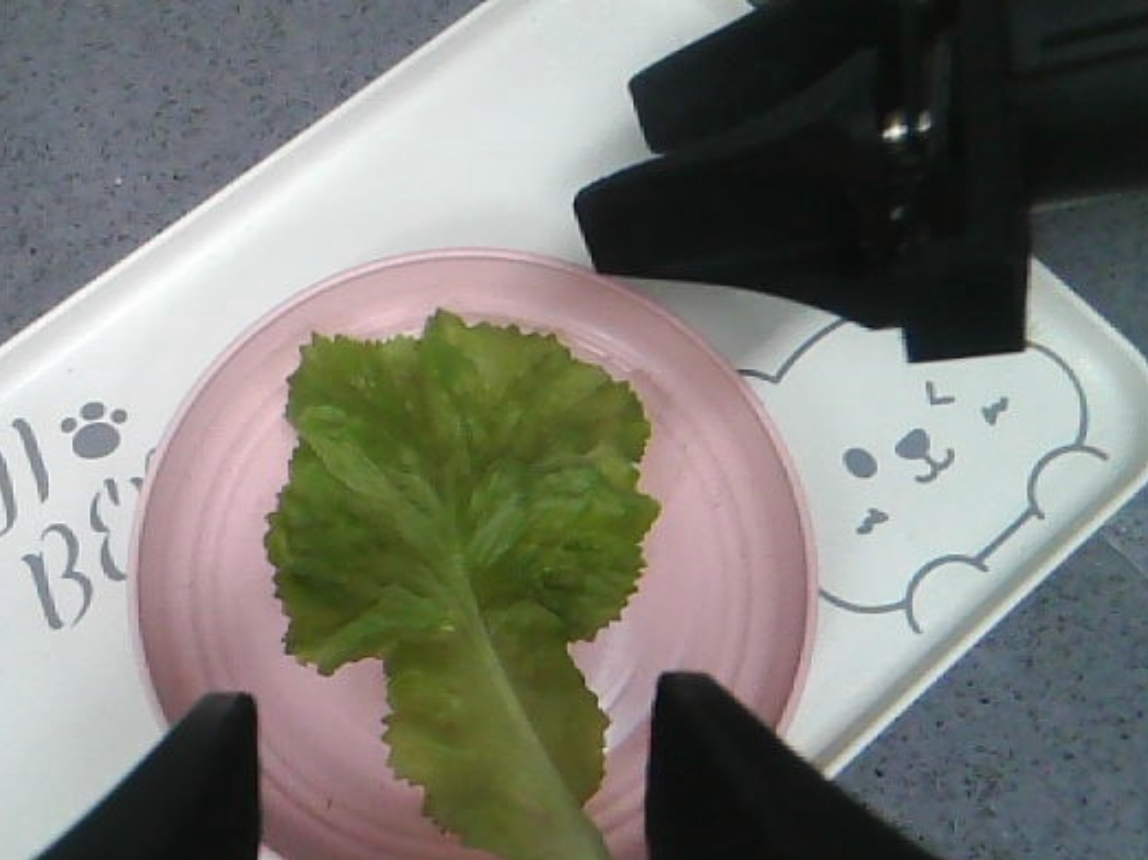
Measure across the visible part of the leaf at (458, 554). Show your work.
Real span ≈ 15.1 cm
Edges: (430, 814), (483, 324)
Span in pixels = √((483 − 430)² + (814 − 324)²) = 493 px
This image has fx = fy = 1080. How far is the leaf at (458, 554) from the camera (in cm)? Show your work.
Depth = focal length × real span ÷ span in pixels = 1080 × 15.1 ÷ 493 = 33.1 cm
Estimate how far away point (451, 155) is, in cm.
38.1
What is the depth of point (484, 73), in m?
0.390
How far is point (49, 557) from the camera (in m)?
0.340
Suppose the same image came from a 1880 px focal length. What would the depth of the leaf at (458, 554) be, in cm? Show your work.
Depth = focal length × real span ÷ span in pixels = 1880 × 15.1 ÷ 493 = 57.6 cm
